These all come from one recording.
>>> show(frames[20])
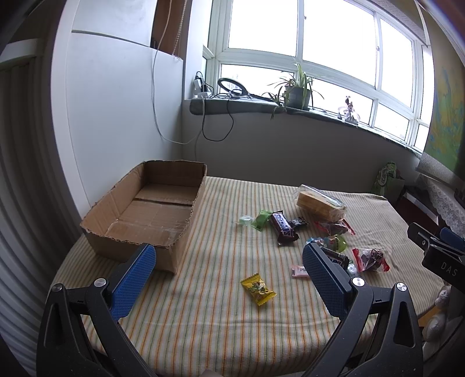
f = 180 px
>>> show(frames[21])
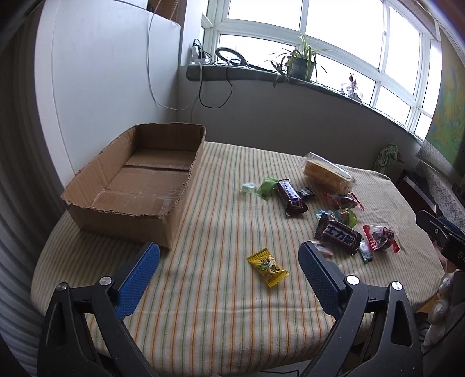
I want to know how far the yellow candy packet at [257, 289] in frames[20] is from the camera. Roughly 209 millimetres
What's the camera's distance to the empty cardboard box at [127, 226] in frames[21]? Roughly 167 millimetres
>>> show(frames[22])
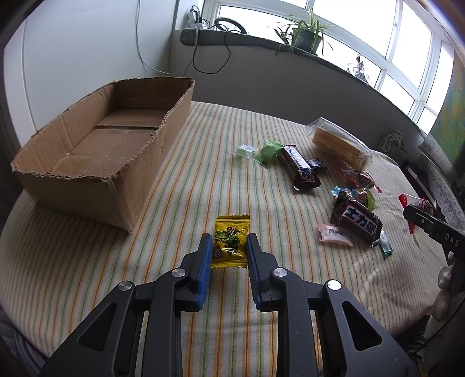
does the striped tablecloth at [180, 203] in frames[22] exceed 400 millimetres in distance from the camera No
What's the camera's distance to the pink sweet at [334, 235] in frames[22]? Roughly 156 millimetres
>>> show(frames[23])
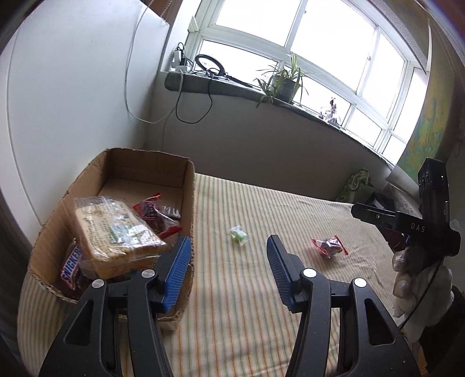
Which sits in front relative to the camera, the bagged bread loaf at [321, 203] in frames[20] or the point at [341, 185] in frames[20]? The bagged bread loaf at [321, 203] in frames[20]
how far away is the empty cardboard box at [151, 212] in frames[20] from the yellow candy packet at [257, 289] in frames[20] Roughly 248 millimetres
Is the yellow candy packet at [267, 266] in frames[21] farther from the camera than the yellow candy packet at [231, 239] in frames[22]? Yes
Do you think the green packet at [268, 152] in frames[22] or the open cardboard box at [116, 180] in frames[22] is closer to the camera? The open cardboard box
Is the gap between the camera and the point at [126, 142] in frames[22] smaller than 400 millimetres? Yes
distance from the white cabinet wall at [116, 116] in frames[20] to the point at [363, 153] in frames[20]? Roughly 1078 millimetres
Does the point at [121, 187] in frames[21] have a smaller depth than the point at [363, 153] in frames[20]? Yes
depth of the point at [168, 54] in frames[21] Roughly 493 millimetres
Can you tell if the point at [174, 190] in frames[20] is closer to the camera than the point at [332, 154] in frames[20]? Yes
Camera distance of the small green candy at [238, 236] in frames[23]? Roughly 272 millimetres
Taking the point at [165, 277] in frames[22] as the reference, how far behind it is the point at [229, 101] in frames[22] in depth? Roughly 602 millimetres
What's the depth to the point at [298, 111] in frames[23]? Roughly 683 millimetres
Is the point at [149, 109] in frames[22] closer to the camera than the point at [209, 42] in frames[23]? Yes
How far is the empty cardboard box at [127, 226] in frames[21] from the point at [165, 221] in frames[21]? Roughly 47 millimetres
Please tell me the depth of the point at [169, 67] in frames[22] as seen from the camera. Roughly 576 millimetres
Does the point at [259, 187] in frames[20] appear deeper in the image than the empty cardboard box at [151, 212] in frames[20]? Yes
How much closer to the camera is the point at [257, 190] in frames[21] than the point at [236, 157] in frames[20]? 536 millimetres
